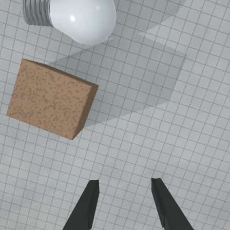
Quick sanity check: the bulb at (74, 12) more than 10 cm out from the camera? yes
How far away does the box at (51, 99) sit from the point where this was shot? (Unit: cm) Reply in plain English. Estimated at 17.9 cm.
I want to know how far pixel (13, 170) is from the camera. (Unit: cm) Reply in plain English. Looks like 24.8 cm.
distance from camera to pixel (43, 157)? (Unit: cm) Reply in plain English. Looks like 24.4 cm.
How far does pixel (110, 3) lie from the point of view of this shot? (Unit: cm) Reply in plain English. The camera is 18.0 cm from pixel (110, 3).
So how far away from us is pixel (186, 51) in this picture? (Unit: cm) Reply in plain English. 22.0 cm, roughly.
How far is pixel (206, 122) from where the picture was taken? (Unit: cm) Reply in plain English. The camera is 23.0 cm from pixel (206, 122).
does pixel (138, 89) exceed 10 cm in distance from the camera yes
